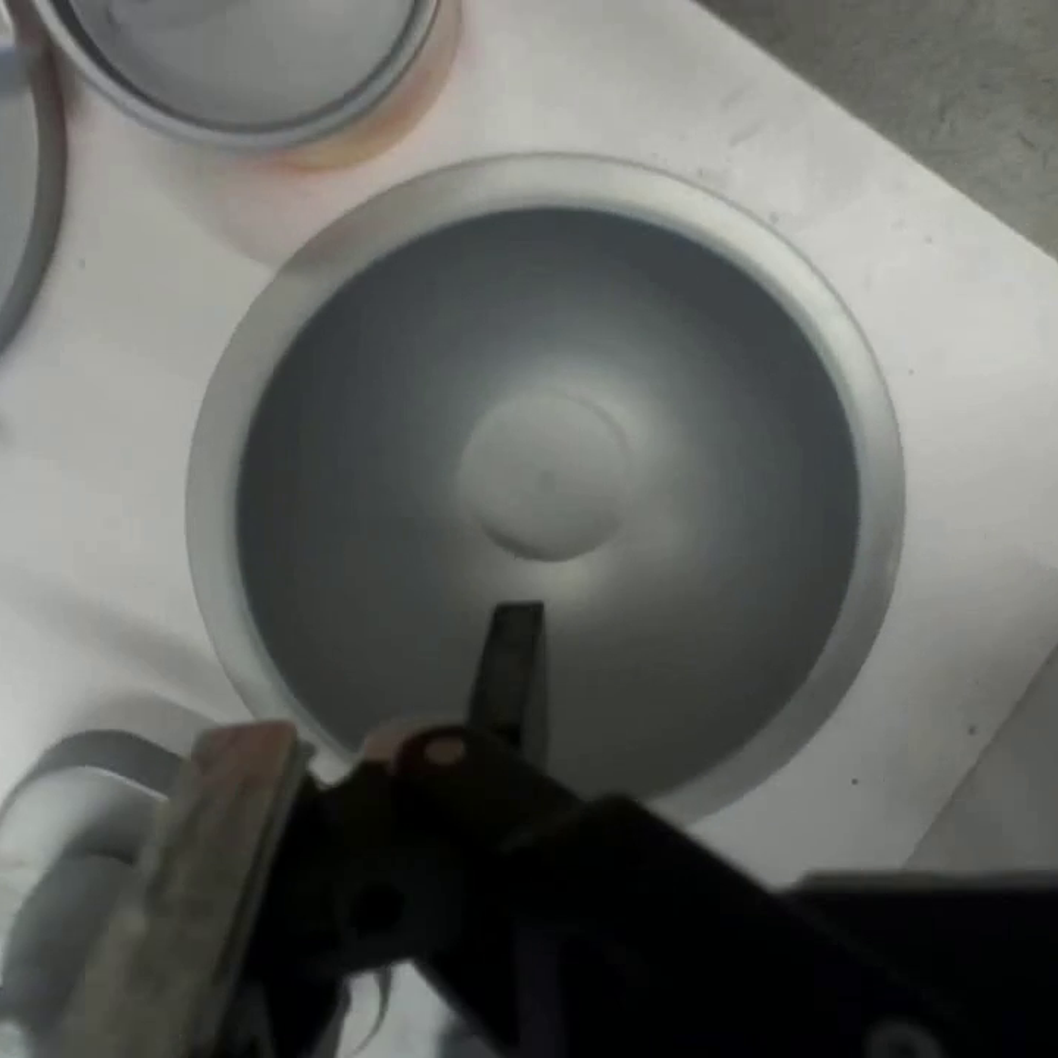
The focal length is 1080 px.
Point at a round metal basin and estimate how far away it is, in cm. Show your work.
Pixel: (545, 318)
Endpoints: (203, 403), (899, 539)
Size in the image = sqrt((899 - 203)^2 + (539 - 403)^2) = 709 px
Real size: about 16.6 cm
Depth = focal length * real size / size in the image = 1080 * 16.6 / 709 = 25.3 cm
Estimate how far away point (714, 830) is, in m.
0.288
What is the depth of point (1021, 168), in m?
1.008
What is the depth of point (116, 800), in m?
0.249
